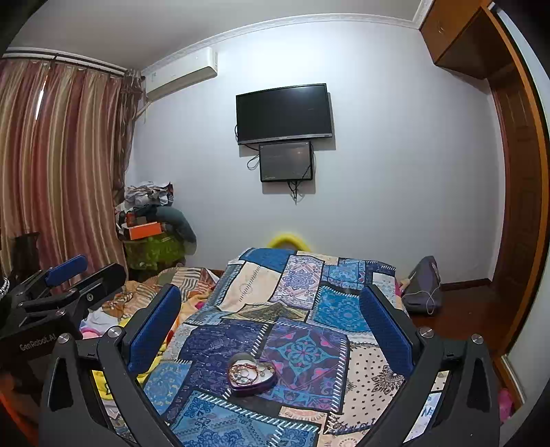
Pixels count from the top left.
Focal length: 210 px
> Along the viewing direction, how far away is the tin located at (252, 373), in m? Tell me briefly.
Roughly 0.35 m from the viewpoint.
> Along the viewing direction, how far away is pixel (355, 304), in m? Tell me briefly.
Roughly 0.74 m from the viewpoint.
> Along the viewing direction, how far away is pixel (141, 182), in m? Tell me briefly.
Roughly 2.02 m from the viewpoint.
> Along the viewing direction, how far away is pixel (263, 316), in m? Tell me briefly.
Roughly 0.57 m from the viewpoint.
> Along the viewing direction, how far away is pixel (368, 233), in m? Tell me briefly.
Roughly 1.52 m from the viewpoint.
